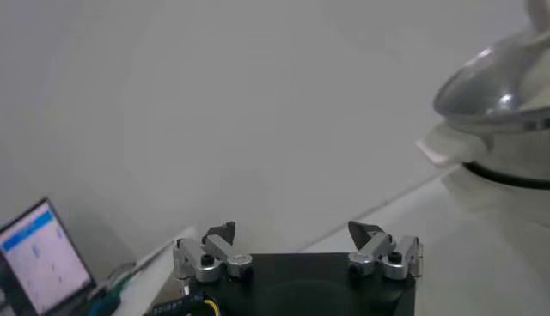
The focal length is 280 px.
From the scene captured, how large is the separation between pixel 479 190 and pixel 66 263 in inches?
32.61

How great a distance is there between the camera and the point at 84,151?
27.89 inches

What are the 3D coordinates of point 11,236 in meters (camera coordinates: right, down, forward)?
(-0.651, 0.182, 0.695)

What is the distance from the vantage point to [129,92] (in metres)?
0.65

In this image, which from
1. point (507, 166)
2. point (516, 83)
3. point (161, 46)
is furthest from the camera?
point (161, 46)

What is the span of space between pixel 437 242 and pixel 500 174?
220 mm

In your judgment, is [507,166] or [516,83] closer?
[507,166]

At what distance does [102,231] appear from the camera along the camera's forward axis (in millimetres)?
763

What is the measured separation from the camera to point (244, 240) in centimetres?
70.8

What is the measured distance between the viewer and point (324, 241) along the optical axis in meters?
0.66

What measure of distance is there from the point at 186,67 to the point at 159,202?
1.107 ft

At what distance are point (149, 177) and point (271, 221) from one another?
1.052 ft

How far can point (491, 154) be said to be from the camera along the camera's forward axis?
25.3 cm

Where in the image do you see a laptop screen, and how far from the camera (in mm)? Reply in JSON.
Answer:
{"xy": [43, 257], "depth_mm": 679}

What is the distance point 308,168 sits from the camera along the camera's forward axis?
63.9 cm

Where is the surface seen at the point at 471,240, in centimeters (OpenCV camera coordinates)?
(28.4, 11.2, 40.6)

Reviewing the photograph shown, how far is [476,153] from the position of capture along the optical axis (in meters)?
0.26
